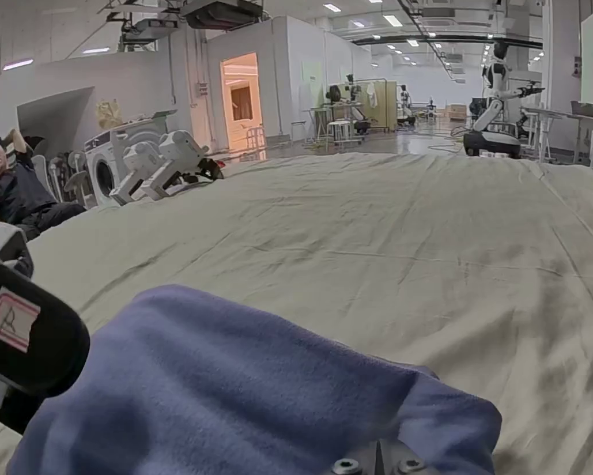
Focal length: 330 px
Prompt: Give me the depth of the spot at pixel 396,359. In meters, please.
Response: 0.177 meters.

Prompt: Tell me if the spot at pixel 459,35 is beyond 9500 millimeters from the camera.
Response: No.

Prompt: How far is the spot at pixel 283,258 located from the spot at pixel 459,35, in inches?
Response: 291.0 inches.

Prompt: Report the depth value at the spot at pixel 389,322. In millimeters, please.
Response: 213 millimeters.

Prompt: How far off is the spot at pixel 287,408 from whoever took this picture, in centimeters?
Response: 11.5 centimeters.

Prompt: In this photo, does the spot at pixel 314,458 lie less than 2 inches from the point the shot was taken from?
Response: No.

